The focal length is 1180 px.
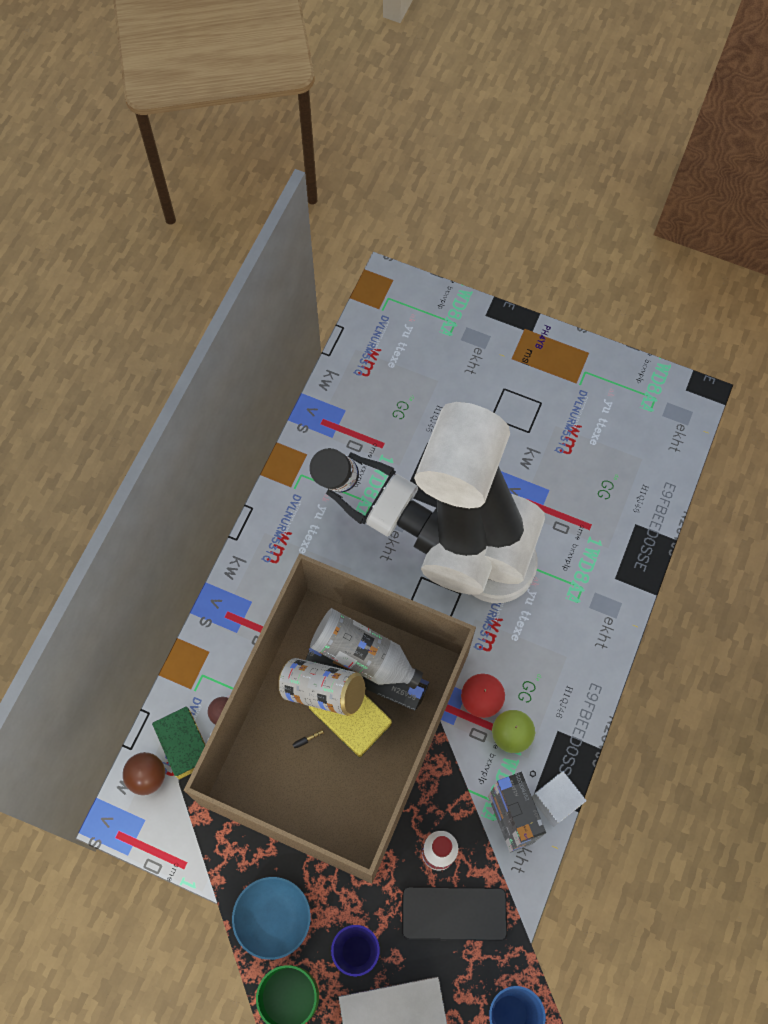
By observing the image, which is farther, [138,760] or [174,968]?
[174,968]

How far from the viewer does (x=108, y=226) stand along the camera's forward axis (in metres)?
3.13

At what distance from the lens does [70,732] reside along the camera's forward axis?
209.3 centimetres

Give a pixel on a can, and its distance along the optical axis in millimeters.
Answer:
(322, 686), 1779 millimeters

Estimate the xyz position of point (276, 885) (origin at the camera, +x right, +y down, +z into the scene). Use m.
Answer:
(-0.166, 0.577, 1.830)

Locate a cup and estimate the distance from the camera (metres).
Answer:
[355, 950], 1.809 metres

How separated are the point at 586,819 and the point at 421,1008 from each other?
3.071ft

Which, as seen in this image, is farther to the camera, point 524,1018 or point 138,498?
point 138,498

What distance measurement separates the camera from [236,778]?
1902 mm

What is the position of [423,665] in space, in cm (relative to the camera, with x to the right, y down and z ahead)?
(6.6, 25.5, 197.1)

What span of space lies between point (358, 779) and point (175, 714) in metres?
0.31

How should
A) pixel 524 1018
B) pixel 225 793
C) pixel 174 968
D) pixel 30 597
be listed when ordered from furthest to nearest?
pixel 30 597 → pixel 174 968 → pixel 225 793 → pixel 524 1018

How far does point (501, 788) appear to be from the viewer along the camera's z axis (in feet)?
5.70

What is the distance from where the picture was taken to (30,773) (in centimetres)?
197.8

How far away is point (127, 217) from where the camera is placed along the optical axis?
3.14 m

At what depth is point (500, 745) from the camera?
1887mm

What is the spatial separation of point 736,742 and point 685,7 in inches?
83.19

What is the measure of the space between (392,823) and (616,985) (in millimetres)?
1036

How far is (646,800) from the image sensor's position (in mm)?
2604
